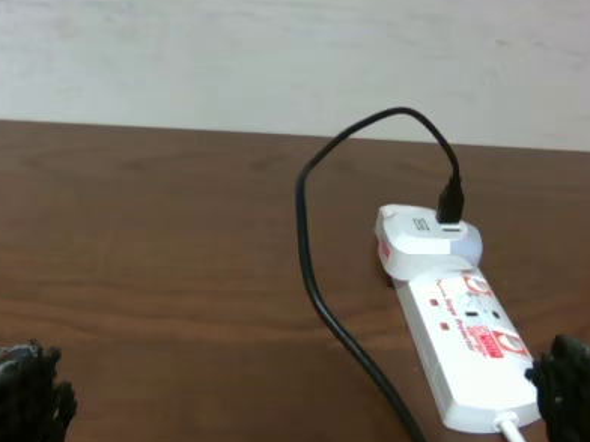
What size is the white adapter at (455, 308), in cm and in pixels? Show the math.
Real size ≈ 15.5 cm
Edge pixels: (417, 208), (503, 430)
Size in pixels = sqrt((503 - 417)^2 + (430 - 208)^2) = 238 px
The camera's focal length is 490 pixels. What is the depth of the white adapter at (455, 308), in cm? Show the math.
Distance = focal length * real size / size in pixels = 490 * 15.5 / 238 = 31.9 cm
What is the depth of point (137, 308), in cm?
34.1
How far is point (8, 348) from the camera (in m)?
0.304
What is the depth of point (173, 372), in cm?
29.6
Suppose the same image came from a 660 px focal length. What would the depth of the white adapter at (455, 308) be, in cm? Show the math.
Distance = focal length * real size / size in pixels = 660 * 15.5 / 238 = 43.0 cm
